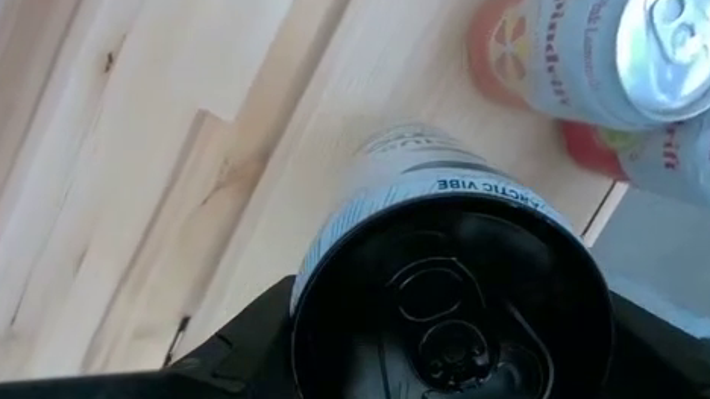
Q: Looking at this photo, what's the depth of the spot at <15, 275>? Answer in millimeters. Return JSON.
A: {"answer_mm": 301}
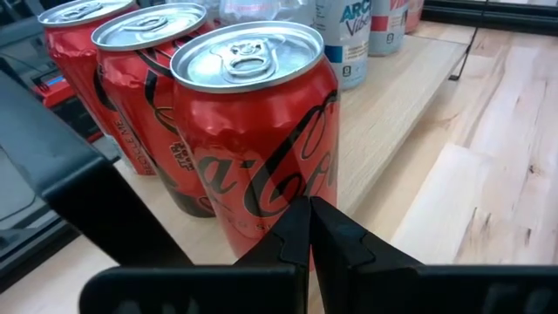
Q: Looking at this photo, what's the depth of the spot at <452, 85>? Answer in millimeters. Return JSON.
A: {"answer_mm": 371}
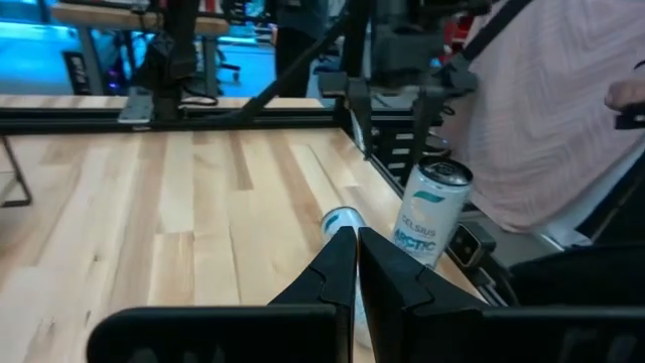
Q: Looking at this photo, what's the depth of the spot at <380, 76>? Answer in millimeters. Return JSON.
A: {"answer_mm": 351}
